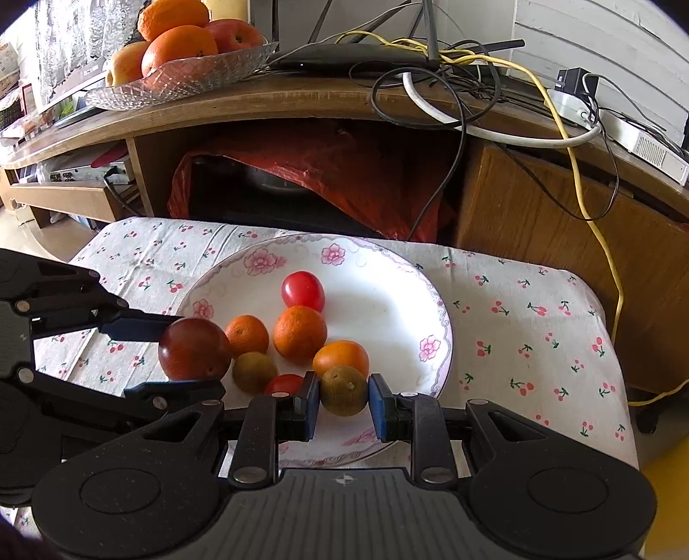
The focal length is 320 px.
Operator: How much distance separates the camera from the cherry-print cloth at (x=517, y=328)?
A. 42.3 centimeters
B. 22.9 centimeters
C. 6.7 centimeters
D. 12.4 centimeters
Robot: B.
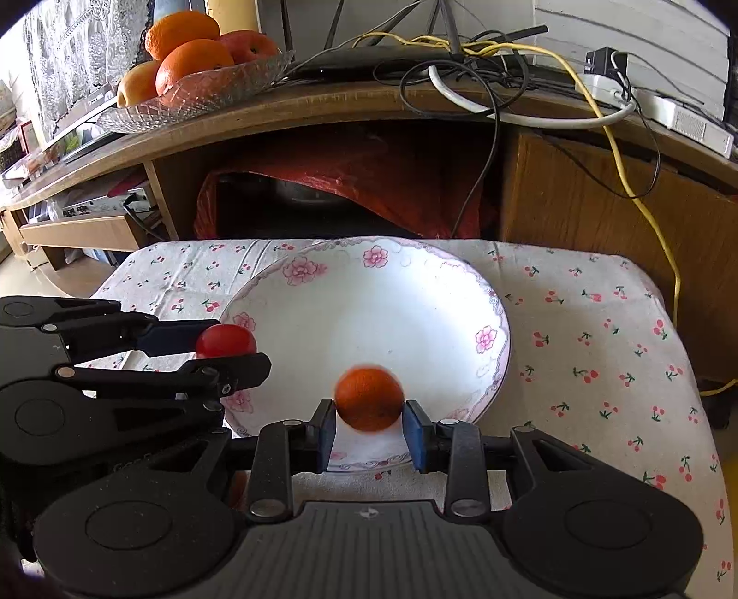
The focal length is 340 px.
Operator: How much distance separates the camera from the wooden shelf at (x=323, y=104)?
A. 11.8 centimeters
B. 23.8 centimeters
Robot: B.
